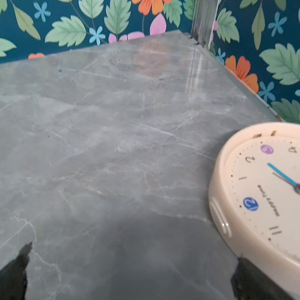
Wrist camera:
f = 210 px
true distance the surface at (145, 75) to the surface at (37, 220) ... 24.9 cm
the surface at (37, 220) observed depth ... 17.6 cm
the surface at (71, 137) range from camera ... 24.3 cm
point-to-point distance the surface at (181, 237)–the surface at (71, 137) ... 15.9 cm
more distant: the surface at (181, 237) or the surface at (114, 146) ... the surface at (114, 146)
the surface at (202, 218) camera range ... 18.7 cm
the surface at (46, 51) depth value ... 38.2 cm
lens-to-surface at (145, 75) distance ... 33.5 cm
